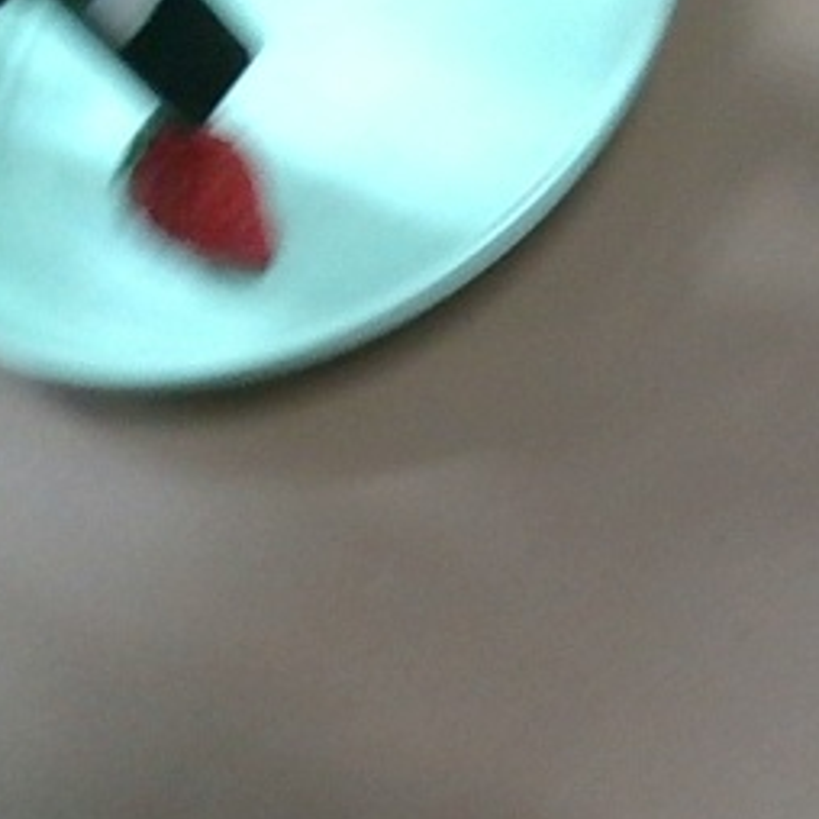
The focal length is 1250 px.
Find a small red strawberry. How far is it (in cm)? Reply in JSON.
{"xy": [195, 188], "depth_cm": 26.2}
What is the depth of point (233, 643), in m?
0.245
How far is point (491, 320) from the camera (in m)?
0.256
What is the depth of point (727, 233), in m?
0.248
